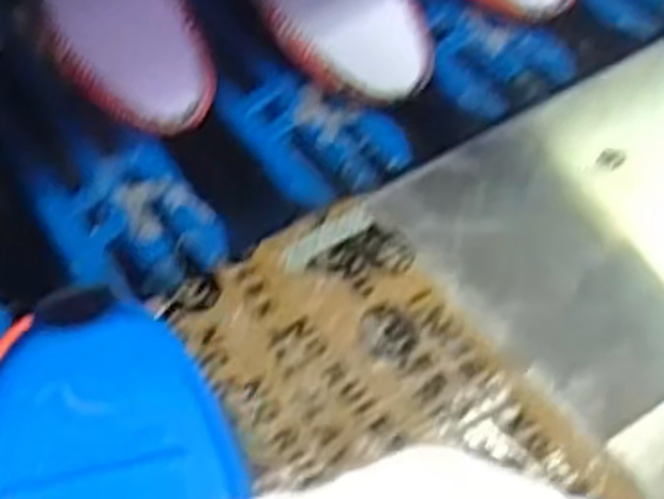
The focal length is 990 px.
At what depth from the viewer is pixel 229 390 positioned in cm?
52.1

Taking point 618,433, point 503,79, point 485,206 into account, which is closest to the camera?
point 618,433

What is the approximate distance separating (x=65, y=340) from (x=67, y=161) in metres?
0.346

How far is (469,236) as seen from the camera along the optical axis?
1.908 feet

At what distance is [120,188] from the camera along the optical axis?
62.6 cm

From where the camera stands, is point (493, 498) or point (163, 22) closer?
point (493, 498)

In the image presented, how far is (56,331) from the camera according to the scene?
32.4 cm

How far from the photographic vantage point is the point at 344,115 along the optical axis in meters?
0.666

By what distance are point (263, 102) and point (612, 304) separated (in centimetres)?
26.1

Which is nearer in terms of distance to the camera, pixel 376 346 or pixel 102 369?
pixel 102 369

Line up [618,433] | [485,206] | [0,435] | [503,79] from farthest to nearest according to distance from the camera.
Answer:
[503,79], [485,206], [618,433], [0,435]

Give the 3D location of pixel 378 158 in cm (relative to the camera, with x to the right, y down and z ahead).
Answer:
(3.0, -6.0, 65.3)

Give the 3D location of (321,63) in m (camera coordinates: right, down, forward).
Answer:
(-0.007, -0.126, 0.665)

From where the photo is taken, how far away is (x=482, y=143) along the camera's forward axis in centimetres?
61.8

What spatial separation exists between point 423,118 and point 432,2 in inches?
4.02

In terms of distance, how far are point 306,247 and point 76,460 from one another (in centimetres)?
26.4

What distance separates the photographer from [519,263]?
57.6cm

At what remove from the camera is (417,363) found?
1.743 ft

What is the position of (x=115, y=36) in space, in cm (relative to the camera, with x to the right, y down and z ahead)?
(-14.3, -14.1, 64.3)

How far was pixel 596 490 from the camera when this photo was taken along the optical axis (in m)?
0.490

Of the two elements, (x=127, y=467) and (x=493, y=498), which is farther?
(x=127, y=467)

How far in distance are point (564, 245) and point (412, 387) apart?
13.9cm

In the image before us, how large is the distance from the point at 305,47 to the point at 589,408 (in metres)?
0.300
